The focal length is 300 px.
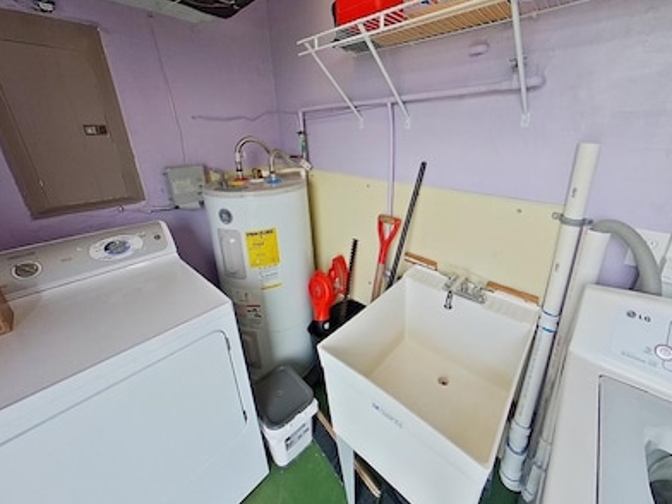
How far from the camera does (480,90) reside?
3.18 ft

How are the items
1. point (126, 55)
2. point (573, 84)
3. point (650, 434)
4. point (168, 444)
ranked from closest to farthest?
point (650, 434) < point (573, 84) < point (168, 444) < point (126, 55)

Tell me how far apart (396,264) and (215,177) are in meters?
1.17

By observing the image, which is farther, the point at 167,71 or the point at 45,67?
the point at 167,71

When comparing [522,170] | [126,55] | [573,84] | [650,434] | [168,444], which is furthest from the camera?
[126,55]

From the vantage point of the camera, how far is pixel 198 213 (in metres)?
1.88

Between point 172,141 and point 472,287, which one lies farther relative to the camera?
point 172,141

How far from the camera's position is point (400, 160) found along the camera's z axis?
1.37 meters

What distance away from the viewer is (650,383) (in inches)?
26.5

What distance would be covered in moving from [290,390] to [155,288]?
81cm

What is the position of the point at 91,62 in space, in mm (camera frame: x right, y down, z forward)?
(-1051, -871, 1390)

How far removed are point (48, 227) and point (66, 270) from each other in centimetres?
27

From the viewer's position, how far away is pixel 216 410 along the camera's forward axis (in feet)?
4.19

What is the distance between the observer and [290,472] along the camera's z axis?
1634 millimetres

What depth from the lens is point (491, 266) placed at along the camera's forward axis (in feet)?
3.92

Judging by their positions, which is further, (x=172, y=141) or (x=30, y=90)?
(x=172, y=141)

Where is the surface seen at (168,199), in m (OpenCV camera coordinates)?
(-0.87, -0.33, 1.76)

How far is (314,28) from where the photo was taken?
152 centimetres

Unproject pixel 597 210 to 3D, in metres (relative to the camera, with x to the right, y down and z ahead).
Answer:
(0.87, -0.15, 0.87)

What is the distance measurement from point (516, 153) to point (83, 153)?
6.07 ft

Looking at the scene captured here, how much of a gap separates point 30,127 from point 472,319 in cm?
196

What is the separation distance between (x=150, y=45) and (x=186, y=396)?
159 centimetres

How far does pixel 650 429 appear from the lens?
0.61 meters
